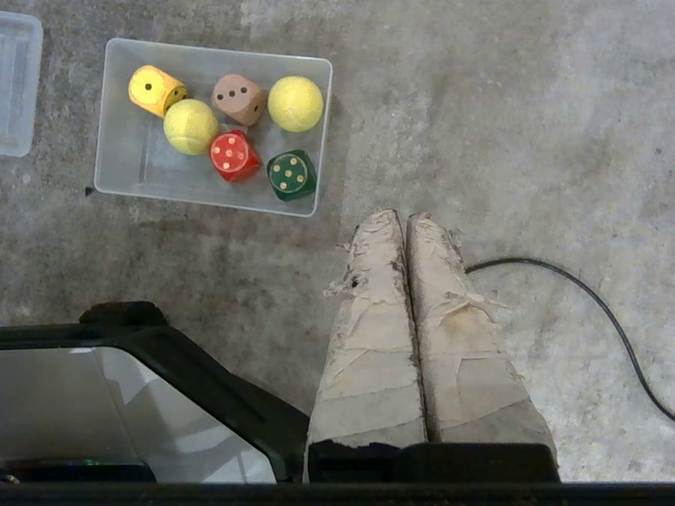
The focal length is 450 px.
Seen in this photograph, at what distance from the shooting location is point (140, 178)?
620mm

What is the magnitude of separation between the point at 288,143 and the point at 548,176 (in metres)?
0.336

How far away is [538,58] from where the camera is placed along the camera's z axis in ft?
1.823

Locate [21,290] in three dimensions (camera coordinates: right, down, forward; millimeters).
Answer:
(-435, 52, 645)

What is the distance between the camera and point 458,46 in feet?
1.855

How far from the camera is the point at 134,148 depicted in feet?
2.029

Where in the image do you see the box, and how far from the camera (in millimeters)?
(122, 169), 621 millimeters

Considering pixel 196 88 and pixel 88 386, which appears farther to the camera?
pixel 196 88

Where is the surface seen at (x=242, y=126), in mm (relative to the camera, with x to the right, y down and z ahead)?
(-123, -164, 595)

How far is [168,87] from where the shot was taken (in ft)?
1.836

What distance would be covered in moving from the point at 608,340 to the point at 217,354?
1.695 feet

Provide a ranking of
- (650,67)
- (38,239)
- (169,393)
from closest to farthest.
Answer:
(169,393) < (650,67) < (38,239)

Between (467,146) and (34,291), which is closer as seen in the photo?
(467,146)

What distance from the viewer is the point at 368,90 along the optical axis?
0.579 metres

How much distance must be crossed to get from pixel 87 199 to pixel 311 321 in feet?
1.135

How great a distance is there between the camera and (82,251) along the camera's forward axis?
0.633m

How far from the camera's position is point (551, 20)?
552mm

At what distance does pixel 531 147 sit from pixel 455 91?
0.395 feet
